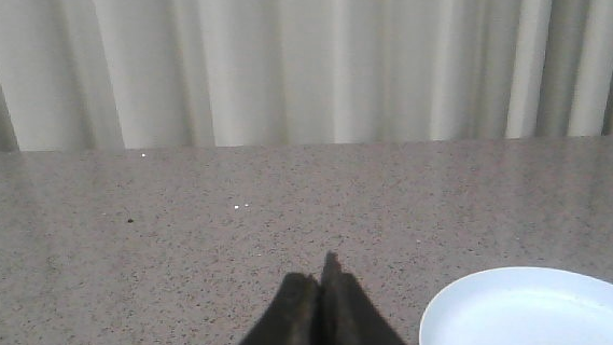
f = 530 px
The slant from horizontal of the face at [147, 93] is 89 deg.
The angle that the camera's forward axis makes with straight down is 65 deg.
